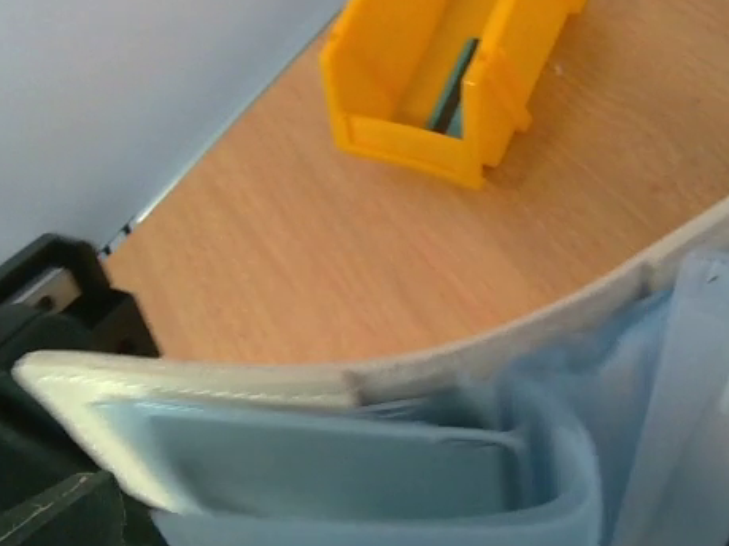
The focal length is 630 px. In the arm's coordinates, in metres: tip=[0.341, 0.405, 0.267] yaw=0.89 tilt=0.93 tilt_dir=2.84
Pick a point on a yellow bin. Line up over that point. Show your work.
Yellow bin: pixel (461, 3)
Where the gripper would land: (639, 531)
Gap right in the picture ≈ -0.073 m
Gap up in the picture ≈ 0.360 m
Picture right, in the arm's axes = (cos(yaw), sin(yaw)) = (cos(0.89), sin(0.89)) = (0.629, 0.777)
Picture up, in the arm's axes = (-sin(yaw), cos(yaw)) = (-0.777, 0.629)
Move = gap right · picture right + gap up · picture up = -0.073 · (0.629, 0.777) + 0.360 · (-0.777, 0.629) = (-0.326, 0.170) m
Target = tip + move = (0.341, 0.405) + (-0.326, 0.170) = (0.015, 0.575) m
Length of the move = √((-0.326)² + 0.170²) = 0.368 m
Already lined up (within 0.02 m)? 0.368 ≥ 0.02, so no
